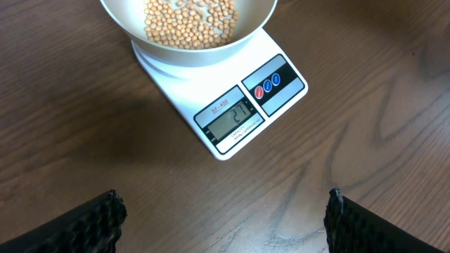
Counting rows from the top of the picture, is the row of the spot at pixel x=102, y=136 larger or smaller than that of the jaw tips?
smaller
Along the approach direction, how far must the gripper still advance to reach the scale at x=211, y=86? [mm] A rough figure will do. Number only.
195
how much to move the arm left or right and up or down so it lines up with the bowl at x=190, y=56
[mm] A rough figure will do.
left 32, then up 39
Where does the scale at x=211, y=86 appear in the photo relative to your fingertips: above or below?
above
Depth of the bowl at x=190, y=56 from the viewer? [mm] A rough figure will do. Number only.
202
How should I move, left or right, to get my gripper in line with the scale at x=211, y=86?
left
